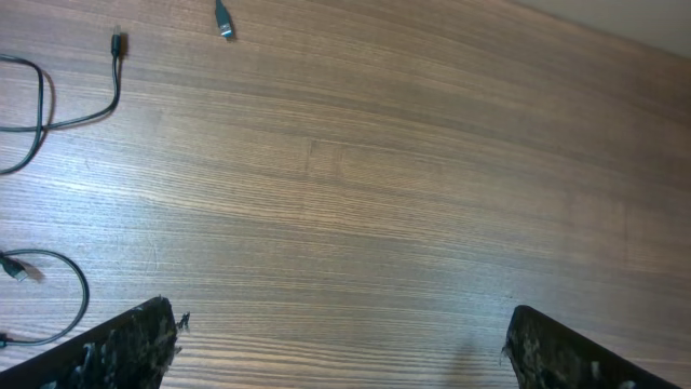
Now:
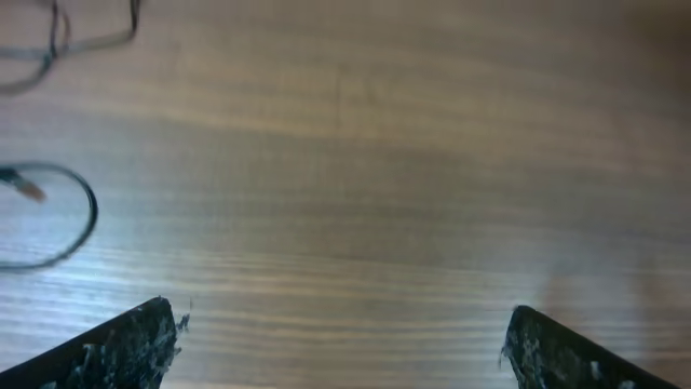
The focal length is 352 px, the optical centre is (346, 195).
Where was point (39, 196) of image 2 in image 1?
[40, 279]
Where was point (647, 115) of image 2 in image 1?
[600, 190]
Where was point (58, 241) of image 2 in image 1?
[59, 321]
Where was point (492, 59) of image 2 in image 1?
[465, 127]
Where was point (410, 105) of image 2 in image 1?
[372, 183]
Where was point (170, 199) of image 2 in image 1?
[148, 281]
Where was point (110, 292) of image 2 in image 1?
hidden
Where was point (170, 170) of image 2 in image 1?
[148, 253]
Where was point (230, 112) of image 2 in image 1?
[203, 194]
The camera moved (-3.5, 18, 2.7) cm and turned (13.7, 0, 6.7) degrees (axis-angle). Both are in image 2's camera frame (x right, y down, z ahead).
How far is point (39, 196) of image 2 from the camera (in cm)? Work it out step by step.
In image 1: (40, 279)
Lens distortion: small
With the camera's turn undone = (40, 279) rotated by (-13.7, 0, -6.7) degrees = (26, 416)
Shift in y = 416 - 196 = 220 px
Pixels from centre = 416 - 195 = 221 px
Depth = (focal length * move down - pixels from centre * move ahead) / shift = (352 * 18 - 221 * 2.7) / 220 = (6336 - 596.7) / 220 = 5739.3 / 220 = 26.1 cm
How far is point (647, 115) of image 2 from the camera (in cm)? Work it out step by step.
In image 1: (600, 190)
Lens distortion: small
With the camera's turn undone = (600, 190) rotated by (-13.7, 0, -6.7) degrees = (607, 245)
Shift in y = 245 - 115 = 130 px
Pixels from centre = 245 - 195 = 50 px
Depth = (focal length * move down - pixels from centre * move ahead) / shift = (352 * 18 - 50 * 2.7) / 130 = (6336 - 135) / 130 = 6201 / 130 = 47.7 cm
